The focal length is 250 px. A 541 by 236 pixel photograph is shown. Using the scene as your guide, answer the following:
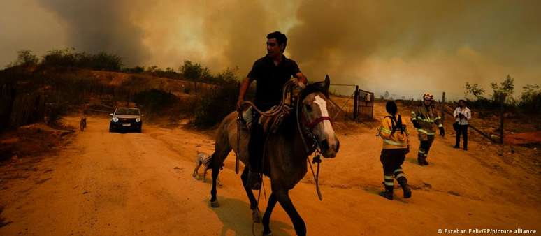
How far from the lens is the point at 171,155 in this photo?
30.1ft

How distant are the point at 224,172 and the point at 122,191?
2.91m

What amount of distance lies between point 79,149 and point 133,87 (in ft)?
137

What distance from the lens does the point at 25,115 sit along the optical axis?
11.4 m

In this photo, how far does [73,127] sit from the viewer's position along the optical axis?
54.7 ft

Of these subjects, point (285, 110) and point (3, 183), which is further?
point (3, 183)

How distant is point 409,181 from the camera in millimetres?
7023

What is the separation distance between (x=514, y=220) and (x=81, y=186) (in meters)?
8.60

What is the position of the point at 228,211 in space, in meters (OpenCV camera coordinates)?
(-0.77, 1.70, 4.58)

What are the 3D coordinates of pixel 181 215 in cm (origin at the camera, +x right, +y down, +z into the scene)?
(-149, 163, 420)

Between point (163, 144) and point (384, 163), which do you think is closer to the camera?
point (384, 163)

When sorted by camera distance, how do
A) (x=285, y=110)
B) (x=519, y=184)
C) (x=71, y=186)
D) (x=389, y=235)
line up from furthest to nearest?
(x=519, y=184)
(x=71, y=186)
(x=389, y=235)
(x=285, y=110)

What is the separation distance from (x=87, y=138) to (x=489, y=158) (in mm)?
17307

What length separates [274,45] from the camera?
3420mm

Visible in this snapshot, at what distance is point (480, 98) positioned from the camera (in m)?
21.5

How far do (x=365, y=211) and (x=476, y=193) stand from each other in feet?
11.9

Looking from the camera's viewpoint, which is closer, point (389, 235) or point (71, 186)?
point (389, 235)

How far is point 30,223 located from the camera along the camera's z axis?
12.0 ft

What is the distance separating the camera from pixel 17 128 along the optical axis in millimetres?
10500

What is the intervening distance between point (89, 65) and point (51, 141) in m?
57.4

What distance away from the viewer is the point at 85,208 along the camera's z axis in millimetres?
4219

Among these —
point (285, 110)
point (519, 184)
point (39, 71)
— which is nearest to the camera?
point (285, 110)

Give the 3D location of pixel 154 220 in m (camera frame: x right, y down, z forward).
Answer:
(-1.84, 1.62, 3.96)
